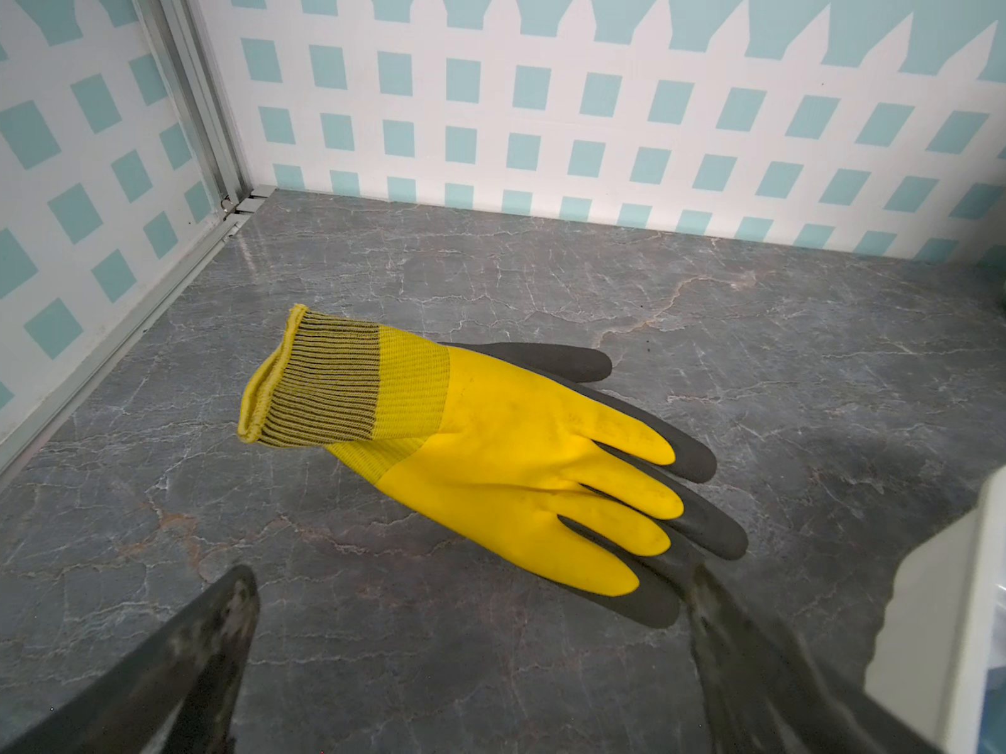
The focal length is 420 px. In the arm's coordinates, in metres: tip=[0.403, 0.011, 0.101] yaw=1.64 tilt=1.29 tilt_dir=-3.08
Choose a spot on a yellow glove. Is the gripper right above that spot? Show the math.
Yellow glove: pixel (471, 435)
Going straight down, the gripper lands at: (462, 698)
Offset right in the picture ≈ 0.002 m
Offset up in the picture ≈ 0.091 m
Picture right, in the arm's axes = (cos(yaw), sin(yaw)) = (cos(1.64), sin(1.64)) = (-0.069, 0.998)
Picture up, in the arm's axes = (-sin(yaw), cos(yaw)) = (-0.998, -0.069)
Move = offset right · picture right + offset up · picture up = 0.002 · (-0.069, 0.998) + 0.091 · (-0.998, -0.069) = (-0.091, -0.004) m
New position = tip + move = (0.403, 0.011) + (-0.091, -0.004) = (0.312, 0.007) m
Distance to move = √((-0.091)² + (-0.004)²) = 0.091 m
Lined up (within 0.02 m)? 0.091 ≥ 0.02, so no
